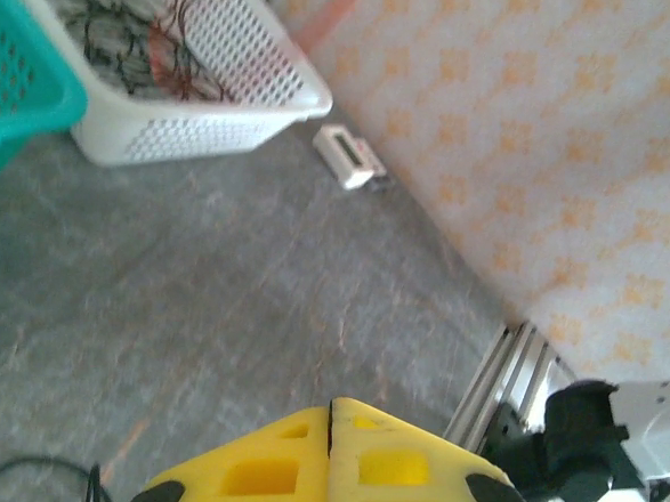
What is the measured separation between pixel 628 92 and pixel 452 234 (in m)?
0.31

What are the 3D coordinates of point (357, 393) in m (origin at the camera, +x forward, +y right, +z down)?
(0.418, 0.021, 0.133)

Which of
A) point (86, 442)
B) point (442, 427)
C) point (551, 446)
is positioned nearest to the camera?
point (86, 442)

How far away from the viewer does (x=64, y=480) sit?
249mm

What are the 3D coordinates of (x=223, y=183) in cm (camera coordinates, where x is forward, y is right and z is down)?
(46.3, -11.5, -7.0)

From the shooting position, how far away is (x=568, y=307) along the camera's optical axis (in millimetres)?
690

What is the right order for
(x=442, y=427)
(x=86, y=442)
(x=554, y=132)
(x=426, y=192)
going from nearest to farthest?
(x=86, y=442) < (x=442, y=427) < (x=554, y=132) < (x=426, y=192)

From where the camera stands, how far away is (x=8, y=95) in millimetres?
289

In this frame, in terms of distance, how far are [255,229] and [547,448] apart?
338 mm

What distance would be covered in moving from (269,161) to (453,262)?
0.32 meters

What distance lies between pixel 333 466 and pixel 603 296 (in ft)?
2.35

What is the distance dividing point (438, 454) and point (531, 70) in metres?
0.68

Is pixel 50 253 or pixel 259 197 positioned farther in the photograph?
pixel 259 197

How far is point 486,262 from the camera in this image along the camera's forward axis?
74.0cm

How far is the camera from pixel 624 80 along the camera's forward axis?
57.5 centimetres

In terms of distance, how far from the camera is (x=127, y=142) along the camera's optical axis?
1.137ft

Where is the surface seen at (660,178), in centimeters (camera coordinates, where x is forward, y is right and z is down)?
(58.6, 42.5, -9.4)

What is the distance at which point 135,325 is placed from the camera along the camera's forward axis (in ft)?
1.06

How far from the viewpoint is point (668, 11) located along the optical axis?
536 mm

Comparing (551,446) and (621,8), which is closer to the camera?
(551,446)

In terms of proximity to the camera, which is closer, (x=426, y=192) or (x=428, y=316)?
(x=428, y=316)

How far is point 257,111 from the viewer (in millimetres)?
376

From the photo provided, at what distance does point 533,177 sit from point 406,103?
9.10 inches
